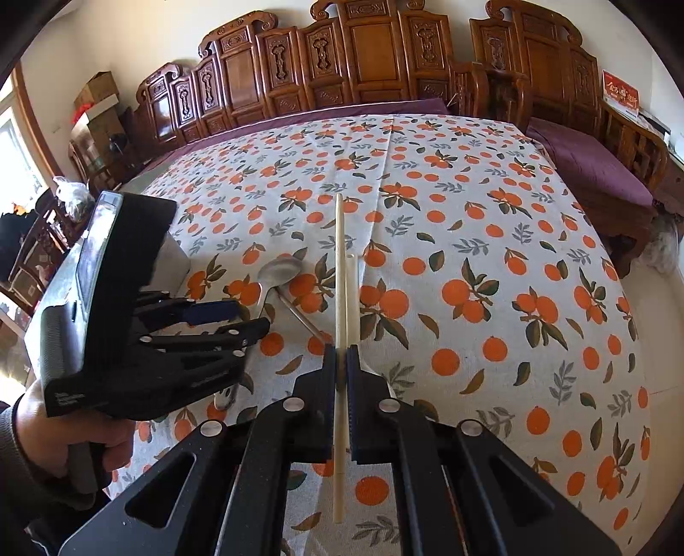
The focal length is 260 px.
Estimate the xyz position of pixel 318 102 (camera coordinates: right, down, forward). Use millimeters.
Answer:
(-105, -897, 1037)

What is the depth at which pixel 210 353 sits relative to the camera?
134 mm

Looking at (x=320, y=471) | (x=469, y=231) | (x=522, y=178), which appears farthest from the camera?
(x=522, y=178)

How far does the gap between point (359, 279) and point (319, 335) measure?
2.48 inches

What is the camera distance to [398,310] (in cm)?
20.9

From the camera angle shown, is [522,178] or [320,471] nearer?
[320,471]

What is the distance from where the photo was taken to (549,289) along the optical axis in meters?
0.19

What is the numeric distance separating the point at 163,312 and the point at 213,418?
9.3 cm

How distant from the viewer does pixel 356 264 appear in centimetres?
24.4

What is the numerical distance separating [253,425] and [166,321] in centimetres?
15.1

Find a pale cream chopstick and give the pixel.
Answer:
(340, 274)

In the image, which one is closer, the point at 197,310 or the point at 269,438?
the point at 269,438

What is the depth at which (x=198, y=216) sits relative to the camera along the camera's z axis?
1.236ft

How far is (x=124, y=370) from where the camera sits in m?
0.09

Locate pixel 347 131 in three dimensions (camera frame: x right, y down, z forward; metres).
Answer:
(0.014, -0.321, 0.472)

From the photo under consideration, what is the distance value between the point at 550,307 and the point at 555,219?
14.2 centimetres

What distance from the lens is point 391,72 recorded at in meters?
0.86

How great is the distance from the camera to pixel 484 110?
0.49 metres
